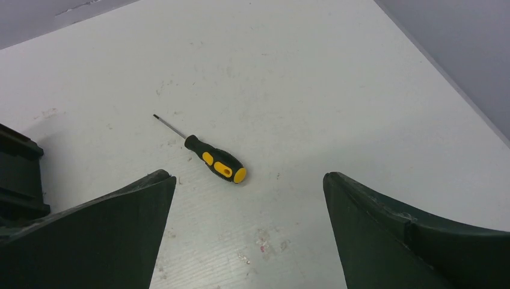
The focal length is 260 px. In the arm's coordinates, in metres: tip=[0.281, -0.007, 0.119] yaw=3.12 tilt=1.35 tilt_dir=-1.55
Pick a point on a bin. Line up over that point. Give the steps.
Bin: pixel (18, 174)
Where the gripper would land: (271, 219)
Error right in the image ≈ -0.283 m
Error up in the image ≈ 0.050 m
Image right, in the arm's axes = (cos(yaw), sin(yaw)) = (cos(3.12), sin(3.12)) = (-1.000, 0.022)
Image up, in the arm's axes = (-sin(yaw), cos(yaw)) = (-0.022, -1.000)
Move = error right * image right + error up * image up = -0.283 * (-1.000, 0.022) + 0.050 * (-0.022, -1.000) = (0.282, -0.056) m
New position = tip + move = (0.281, -0.007) + (0.282, -0.056) = (0.563, -0.063) m
Distance to move = sqrt(0.282^2 + (-0.056)^2) = 0.288 m
Already lined up (within 0.02 m)? 0.288 >= 0.02, so no
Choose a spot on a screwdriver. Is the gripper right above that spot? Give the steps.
Screwdriver: pixel (216, 161)
Where the gripper would land: (271, 219)
Error right in the image ≈ -0.053 m
Error up in the image ≈ 0.057 m
Image right, in the arm's axes = (cos(yaw), sin(yaw)) = (cos(3.12), sin(3.12)) = (-1.000, 0.022)
Image up, in the arm's axes = (-sin(yaw), cos(yaw)) = (-0.022, -1.000)
Move = error right * image right + error up * image up = -0.053 * (-1.000, 0.022) + 0.057 * (-0.022, -1.000) = (0.052, -0.058) m
New position = tip + move = (0.281, -0.007) + (0.052, -0.058) = (0.333, -0.065) m
Distance to move = sqrt(0.052^2 + (-0.058)^2) = 0.078 m
Lined up (within 0.02 m)? 0.078 >= 0.02, so no
